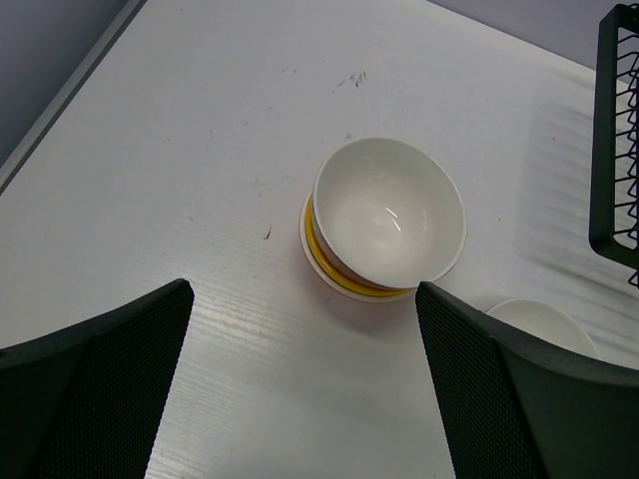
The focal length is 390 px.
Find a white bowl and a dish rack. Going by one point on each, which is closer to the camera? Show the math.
White bowl: at (389, 215), depth ≈ 32.1 cm
Dish rack: at (613, 230), depth ≈ 26.4 cm
Comparison: 26.4 < 32.1
Closer to the camera: dish rack
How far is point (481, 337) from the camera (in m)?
0.090
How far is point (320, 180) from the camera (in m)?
0.271
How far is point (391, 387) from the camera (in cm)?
32.7
